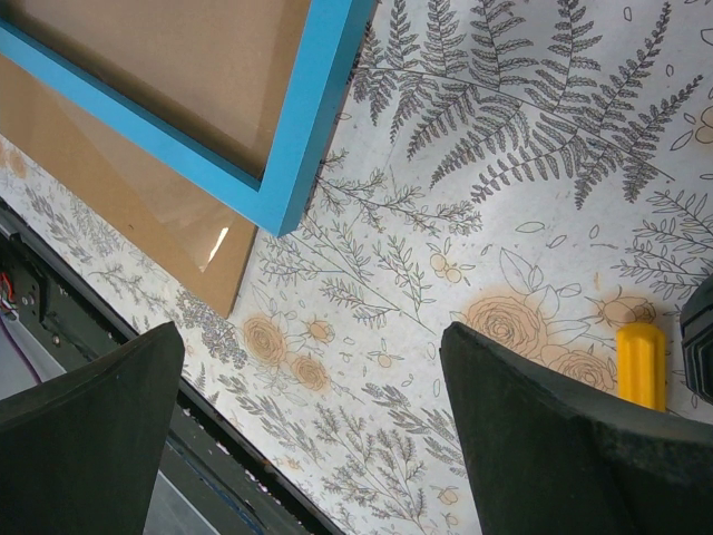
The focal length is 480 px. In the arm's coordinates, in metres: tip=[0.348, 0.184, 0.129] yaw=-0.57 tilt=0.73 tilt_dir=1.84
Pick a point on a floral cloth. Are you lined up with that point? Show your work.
Floral cloth: pixel (546, 184)
Spot straight below the gripper: (450, 226)
Gap right in the picture ≈ 0.041 m
Gap up in the picture ≈ 0.027 m
Picture right, in the arm's axes = (cos(yaw), sin(yaw)) = (cos(-0.57), sin(-0.57)) = (0.842, -0.540)
Picture up, in the arm's axes = (-sin(yaw), cos(yaw)) = (0.540, 0.842)
Move = gap right × picture right + gap up × picture up = 0.041 × (0.842, -0.540) + 0.027 × (0.540, 0.842) = (0.049, 0.001) m
Target = tip + move = (0.348, 0.184) + (0.049, 0.001) = (0.397, 0.185) m
Distance to move = √(0.049² + 0.001²) = 0.049 m
Lined up (within 0.02 m)? 0.049 ≥ 0.02, so no
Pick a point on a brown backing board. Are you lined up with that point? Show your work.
Brown backing board: pixel (146, 200)
Spot straight below the gripper: (450, 226)
Gap right in the picture ≈ -0.234 m
Gap up in the picture ≈ -0.017 m, ignoring height (the point only appears above the landing spot because of the viewpoint)
Picture right, in the arm's axes = (cos(yaw), sin(yaw)) = (cos(-0.57), sin(-0.57)) = (0.842, -0.540)
Picture up, in the arm's axes = (-sin(yaw), cos(yaw)) = (0.540, 0.842)
Move = gap right × picture right + gap up × picture up = -0.234 × (0.842, -0.540) + (-0.017) × (0.540, 0.842) = (-0.206, 0.112) m
Target = tip + move = (0.348, 0.184) + (-0.206, 0.112) = (0.142, 0.296) m
Distance to move = √((-0.206)² + 0.112²) = 0.234 m
Lined up (within 0.02 m)? 0.234 ≥ 0.02, so no
